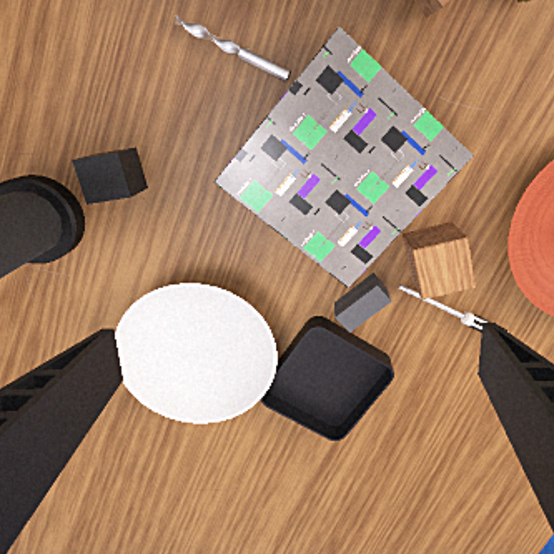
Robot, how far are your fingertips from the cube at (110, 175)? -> approximately 35.0 cm
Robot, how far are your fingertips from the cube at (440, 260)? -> approximately 32.0 cm
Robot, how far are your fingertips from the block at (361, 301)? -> approximately 33.9 cm
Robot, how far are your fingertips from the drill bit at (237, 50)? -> approximately 35.2 cm
